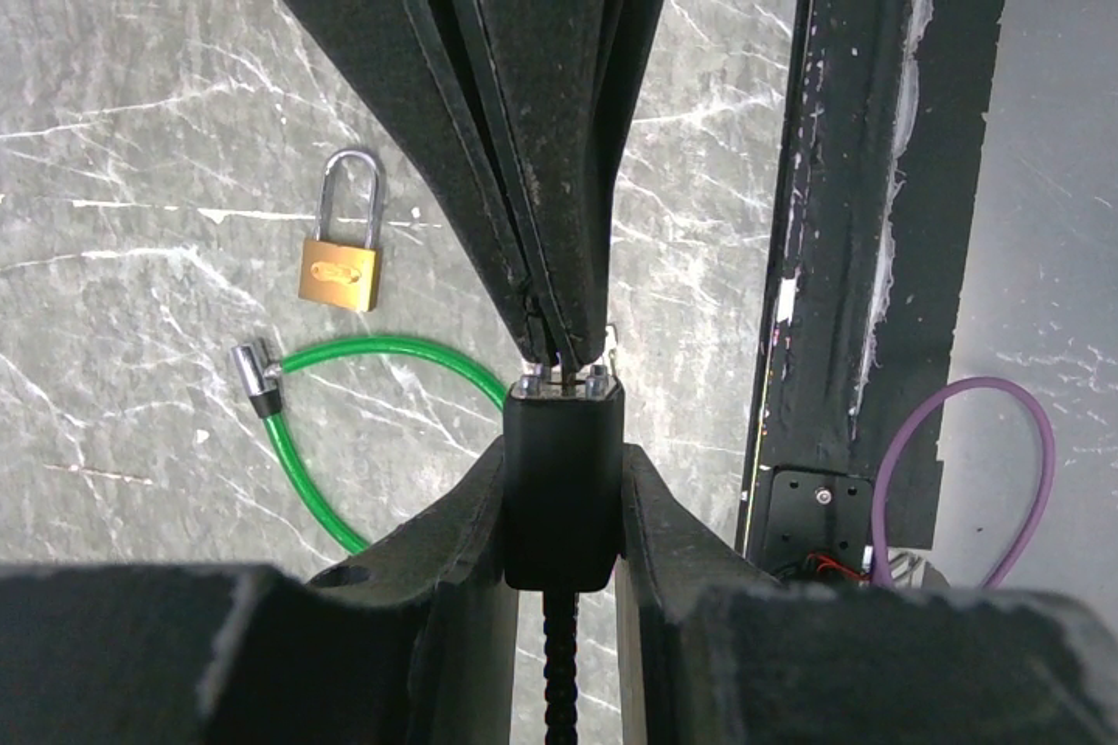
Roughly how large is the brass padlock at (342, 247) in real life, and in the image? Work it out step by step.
Physical size ≈ 11.5 cm
Edges: (336, 305), (353, 149)
Size in pixels = √((353 − 336)² + (305 − 149)²) = 157 px
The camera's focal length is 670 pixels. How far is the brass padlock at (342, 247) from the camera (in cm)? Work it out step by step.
Depth = focal length × physical size / size in pixels = 670 × 11.5 / 157 = 49.1 cm
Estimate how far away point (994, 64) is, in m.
0.42
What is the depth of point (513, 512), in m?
0.10
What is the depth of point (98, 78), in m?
0.51
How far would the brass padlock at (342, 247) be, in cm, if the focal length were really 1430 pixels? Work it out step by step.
Depth = focal length × physical size / size in pixels = 1430 × 11.5 / 157 = 104.7 cm
